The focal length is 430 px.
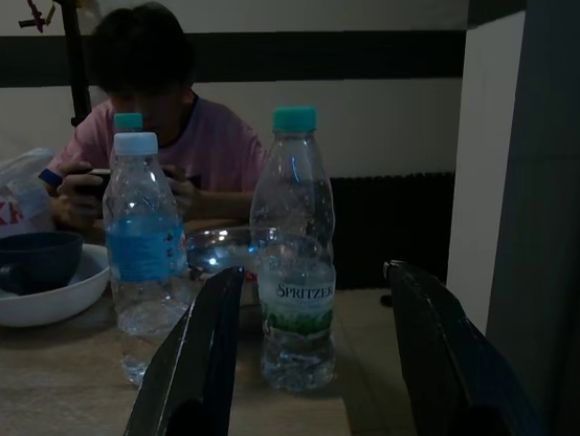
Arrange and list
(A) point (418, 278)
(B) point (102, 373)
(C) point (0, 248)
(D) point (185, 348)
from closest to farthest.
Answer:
(D) point (185, 348), (A) point (418, 278), (B) point (102, 373), (C) point (0, 248)

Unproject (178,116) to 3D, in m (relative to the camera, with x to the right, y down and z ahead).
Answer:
(-0.230, -0.206, 0.851)

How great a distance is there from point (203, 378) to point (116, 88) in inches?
29.90

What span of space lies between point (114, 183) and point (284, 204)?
13.1cm

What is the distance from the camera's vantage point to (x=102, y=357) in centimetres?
39.6

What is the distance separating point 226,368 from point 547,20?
2.111 feet

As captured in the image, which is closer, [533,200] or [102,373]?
[102,373]

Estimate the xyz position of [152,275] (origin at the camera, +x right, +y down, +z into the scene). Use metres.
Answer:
(-0.104, 0.043, 0.315)

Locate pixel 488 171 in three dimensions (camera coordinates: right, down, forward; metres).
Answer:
(0.313, -0.074, 0.677)

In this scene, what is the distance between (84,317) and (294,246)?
0.971 ft

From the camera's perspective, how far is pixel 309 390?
348 mm

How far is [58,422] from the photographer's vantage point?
315 millimetres

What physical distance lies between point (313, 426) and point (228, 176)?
0.697 meters

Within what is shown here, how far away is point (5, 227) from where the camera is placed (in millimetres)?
609

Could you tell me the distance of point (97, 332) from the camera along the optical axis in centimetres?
43.5

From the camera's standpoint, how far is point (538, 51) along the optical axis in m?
0.560

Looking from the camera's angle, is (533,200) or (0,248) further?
(533,200)

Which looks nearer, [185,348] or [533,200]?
[185,348]

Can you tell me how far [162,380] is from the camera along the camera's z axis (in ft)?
0.224

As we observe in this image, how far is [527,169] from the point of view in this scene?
0.612 meters

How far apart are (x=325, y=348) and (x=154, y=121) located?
605mm

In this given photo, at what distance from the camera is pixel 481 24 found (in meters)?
0.646

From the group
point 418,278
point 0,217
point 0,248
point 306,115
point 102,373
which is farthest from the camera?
point 0,217
